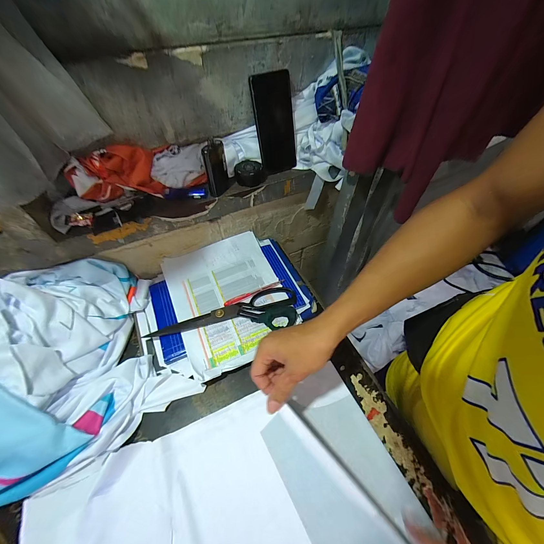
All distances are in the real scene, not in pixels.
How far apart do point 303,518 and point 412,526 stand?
141mm

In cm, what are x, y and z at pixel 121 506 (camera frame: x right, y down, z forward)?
(-20.6, 32.0, 33.6)

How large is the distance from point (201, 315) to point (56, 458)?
0.276 metres

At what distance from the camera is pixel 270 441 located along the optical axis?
382 mm

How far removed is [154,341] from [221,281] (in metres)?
0.175

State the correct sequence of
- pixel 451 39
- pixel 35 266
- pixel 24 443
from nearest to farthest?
pixel 451 39, pixel 24 443, pixel 35 266

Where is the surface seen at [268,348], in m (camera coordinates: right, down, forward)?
(-0.005, 0.102, 0.326)

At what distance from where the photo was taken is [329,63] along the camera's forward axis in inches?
17.89

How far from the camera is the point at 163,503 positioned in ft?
1.127

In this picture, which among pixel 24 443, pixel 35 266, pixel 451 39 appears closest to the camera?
pixel 451 39

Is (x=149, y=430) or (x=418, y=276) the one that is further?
(x=149, y=430)

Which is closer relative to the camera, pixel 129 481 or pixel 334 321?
pixel 334 321

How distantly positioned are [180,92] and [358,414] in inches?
23.60

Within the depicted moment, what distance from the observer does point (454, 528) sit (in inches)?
12.71

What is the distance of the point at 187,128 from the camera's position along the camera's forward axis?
1.460 ft

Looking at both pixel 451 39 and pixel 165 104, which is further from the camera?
pixel 165 104

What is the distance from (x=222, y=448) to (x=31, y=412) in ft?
0.900

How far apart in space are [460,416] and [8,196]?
596 mm

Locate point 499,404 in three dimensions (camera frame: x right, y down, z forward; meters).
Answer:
(0.192, 0.112, 0.207)

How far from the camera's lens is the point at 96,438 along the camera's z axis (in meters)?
0.365

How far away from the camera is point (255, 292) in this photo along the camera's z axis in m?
0.508

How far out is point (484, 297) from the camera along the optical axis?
320mm

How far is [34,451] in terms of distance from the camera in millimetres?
332
